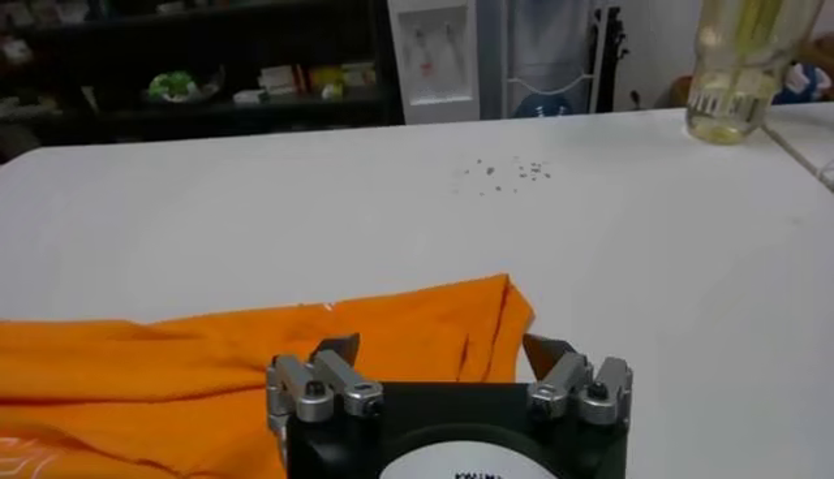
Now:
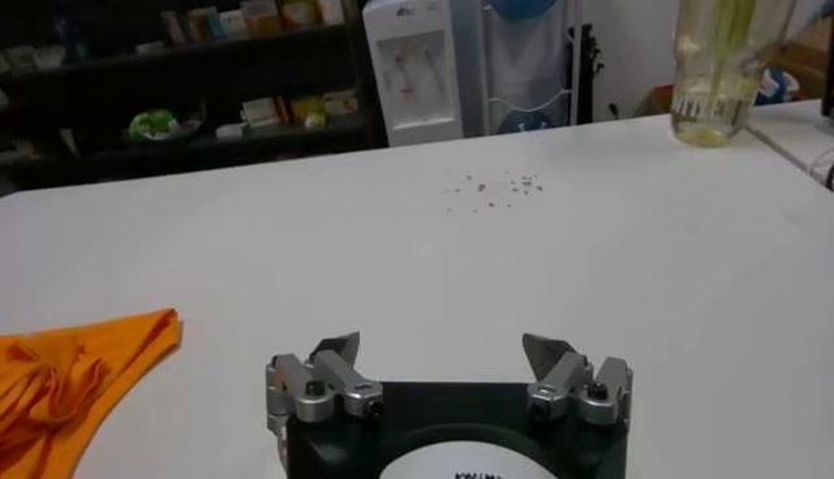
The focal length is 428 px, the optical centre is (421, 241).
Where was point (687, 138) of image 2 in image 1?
[700, 134]
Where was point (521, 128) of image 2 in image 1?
[540, 111]
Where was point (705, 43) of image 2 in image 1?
[727, 37]
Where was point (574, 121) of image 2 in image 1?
[593, 108]
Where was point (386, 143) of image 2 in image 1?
[402, 121]
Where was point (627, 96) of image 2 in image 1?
[650, 85]
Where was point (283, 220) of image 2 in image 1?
[297, 191]
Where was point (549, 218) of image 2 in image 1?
[555, 205]
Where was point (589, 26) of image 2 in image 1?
[617, 9]
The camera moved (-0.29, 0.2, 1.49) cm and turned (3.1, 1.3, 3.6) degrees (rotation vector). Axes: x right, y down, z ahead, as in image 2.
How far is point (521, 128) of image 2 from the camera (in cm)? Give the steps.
Match in image 1: (540, 111)
Lens distortion: small
Corrected for the turn = (540, 111) rotated by (-3.1, -1.3, -3.6) degrees = (520, 130)
Shift in y = 130 - 128 = 2 px, too small to triangulate
Depth ~ 173.5 cm
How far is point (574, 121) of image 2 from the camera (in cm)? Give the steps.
Match in image 1: (593, 108)
Lens distortion: small
Corrected for the turn = (593, 108) rotated by (-3.1, -1.3, -3.6) degrees = (572, 124)
Shift in y = 124 - 121 = 3 px, too small to triangulate
Depth ~ 161.9 cm
